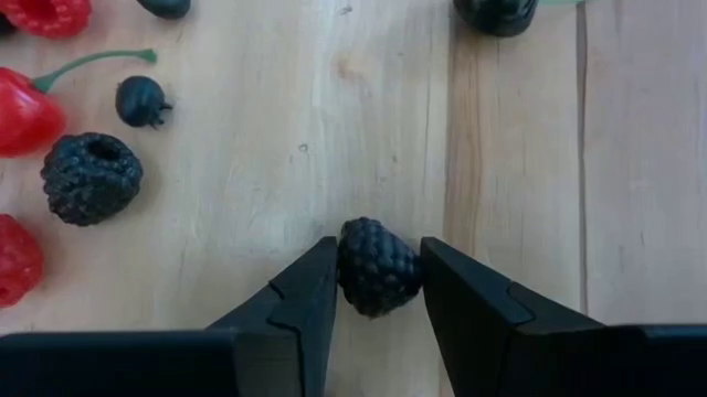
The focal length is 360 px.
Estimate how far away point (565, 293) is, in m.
0.11
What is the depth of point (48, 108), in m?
0.10
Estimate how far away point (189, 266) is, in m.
0.11
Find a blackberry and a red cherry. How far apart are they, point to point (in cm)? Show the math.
Blackberry: pixel (376, 265), depth ≈ 9.7 cm
Red cherry: pixel (22, 110), depth ≈ 9.6 cm
Offset in the image plane ≈ 10.4 cm
Depth offset = 9.7 - 9.6 = 0.1 cm
Total distance = √(offset in the image plane² + depth offset²) = √(10.4² + 0.1²) = 10.4 cm
